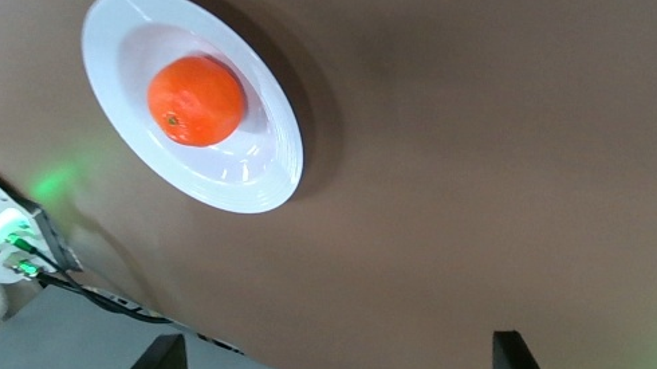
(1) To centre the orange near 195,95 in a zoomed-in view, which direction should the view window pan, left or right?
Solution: left
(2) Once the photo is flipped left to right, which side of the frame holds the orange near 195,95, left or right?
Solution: right
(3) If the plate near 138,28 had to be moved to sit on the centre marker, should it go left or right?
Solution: right
